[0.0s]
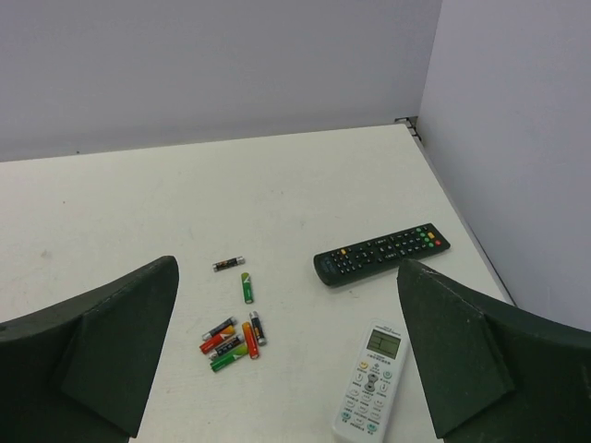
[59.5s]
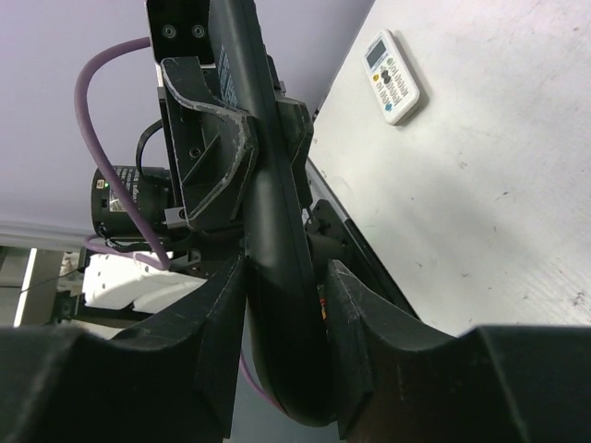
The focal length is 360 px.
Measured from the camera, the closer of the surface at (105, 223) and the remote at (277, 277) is the remote at (277, 277).
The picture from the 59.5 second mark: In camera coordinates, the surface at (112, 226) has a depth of 10.3 inches.
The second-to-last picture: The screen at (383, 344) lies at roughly 15.2 inches from the camera.
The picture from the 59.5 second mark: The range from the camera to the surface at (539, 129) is 11.4 inches.
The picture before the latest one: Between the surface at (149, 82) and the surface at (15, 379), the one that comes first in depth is the surface at (15, 379).
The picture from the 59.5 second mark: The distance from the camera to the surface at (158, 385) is 2.1 inches.
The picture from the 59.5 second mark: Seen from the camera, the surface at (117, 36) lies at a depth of 18.9 inches.
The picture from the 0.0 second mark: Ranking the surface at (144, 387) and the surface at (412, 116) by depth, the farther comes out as the surface at (412, 116).
